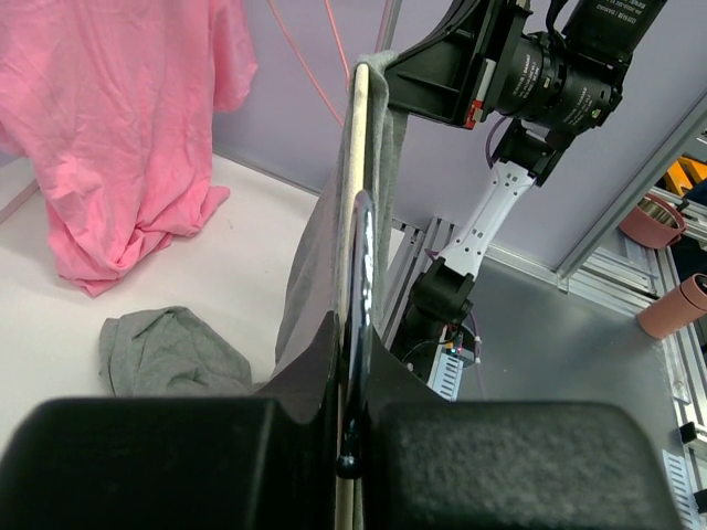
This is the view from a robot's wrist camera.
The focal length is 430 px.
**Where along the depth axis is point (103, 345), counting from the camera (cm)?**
57 centimeters

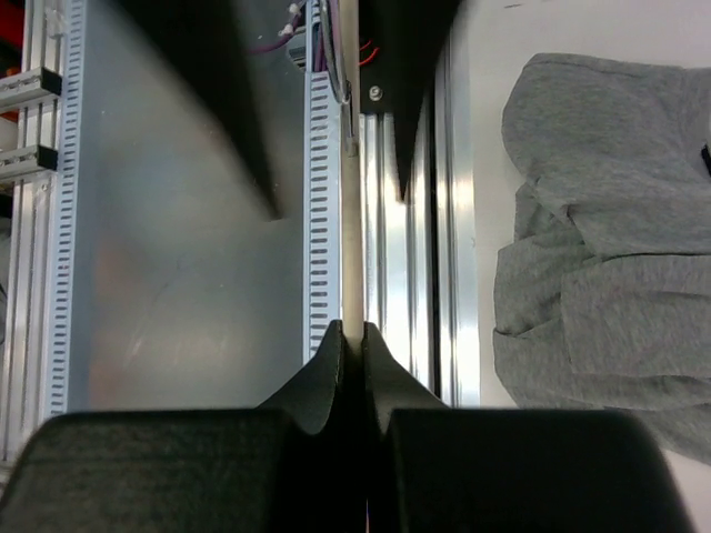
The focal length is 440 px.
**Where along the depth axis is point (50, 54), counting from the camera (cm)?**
61 centimeters

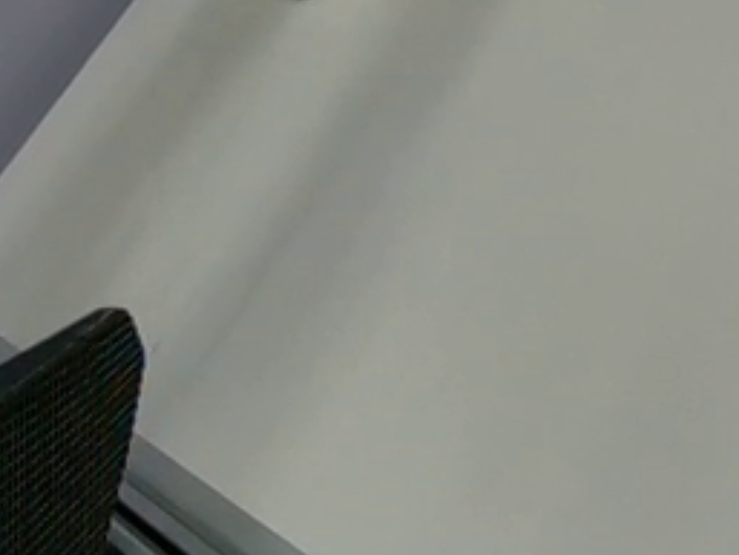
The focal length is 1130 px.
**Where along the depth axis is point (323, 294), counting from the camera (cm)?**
63 centimeters

